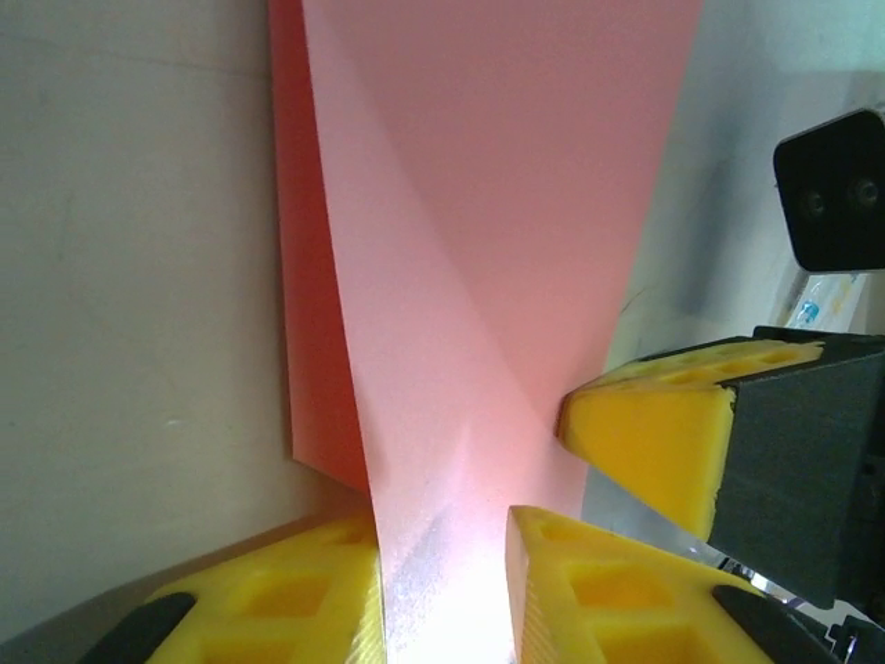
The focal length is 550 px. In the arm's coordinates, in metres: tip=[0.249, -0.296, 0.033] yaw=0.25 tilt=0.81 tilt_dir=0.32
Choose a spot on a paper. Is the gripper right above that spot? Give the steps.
Paper: pixel (484, 277)
Going straight down, the gripper lands at: (397, 496)
Error right in the picture ≈ 0.025 m
Error up in the picture ≈ 0.037 m
Picture right, in the arm's axes = (cos(yaw), sin(yaw)) = (cos(0.25), sin(0.25)) = (0.969, 0.247)
Picture up, in the arm's axes = (-sin(yaw), cos(yaw)) = (-0.247, 0.969)
Move = error right * picture right + error up * picture up = 0.025 * (0.969, 0.247) + 0.037 * (-0.247, 0.969) = (0.015, 0.042) m
Goal = tip + move = (0.249, -0.296) + (0.015, 0.042) = (0.264, -0.254) m
Distance to move = sqrt(0.015^2 + 0.042^2) = 0.045 m
Lined up (within 0.02 m)? 0.045 >= 0.02, so no
